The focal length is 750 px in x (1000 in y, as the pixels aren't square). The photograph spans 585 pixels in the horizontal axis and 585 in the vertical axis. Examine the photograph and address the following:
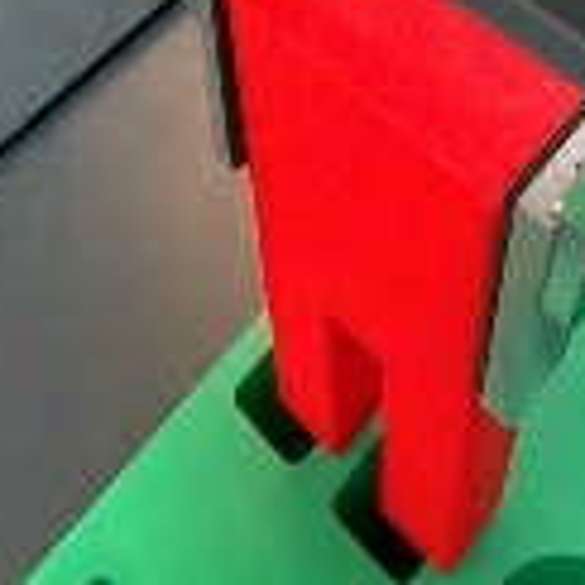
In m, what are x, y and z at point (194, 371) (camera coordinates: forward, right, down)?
(0.282, -0.036, 0.023)

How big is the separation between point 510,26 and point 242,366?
0.692ft

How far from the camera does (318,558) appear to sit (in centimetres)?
19.3

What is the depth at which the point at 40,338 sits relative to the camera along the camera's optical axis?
29.3cm

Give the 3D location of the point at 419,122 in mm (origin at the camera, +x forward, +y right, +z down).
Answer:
(118, 20, -20)

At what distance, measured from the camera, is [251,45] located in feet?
0.457

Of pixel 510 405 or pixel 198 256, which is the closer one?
pixel 510 405

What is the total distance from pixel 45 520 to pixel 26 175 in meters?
0.125

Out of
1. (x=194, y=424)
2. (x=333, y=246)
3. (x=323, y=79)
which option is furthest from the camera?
(x=194, y=424)

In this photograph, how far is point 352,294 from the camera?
15.0 centimetres

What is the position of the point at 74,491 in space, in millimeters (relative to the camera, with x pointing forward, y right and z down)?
(262, -76, 52)

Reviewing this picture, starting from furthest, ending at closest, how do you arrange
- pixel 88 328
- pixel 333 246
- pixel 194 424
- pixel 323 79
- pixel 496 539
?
1. pixel 88 328
2. pixel 194 424
3. pixel 496 539
4. pixel 333 246
5. pixel 323 79

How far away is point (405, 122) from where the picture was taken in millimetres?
118

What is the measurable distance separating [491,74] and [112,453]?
0.188 metres

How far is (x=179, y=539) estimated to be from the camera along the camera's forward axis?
0.199 meters

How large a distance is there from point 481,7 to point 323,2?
255 mm

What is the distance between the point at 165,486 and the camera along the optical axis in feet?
0.677

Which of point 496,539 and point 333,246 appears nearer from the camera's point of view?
point 333,246

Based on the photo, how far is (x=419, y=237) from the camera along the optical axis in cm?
12.5

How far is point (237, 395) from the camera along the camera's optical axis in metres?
0.221

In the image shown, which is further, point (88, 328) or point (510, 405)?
point (88, 328)

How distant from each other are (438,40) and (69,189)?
23.2 cm

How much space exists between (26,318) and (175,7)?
0.145 meters
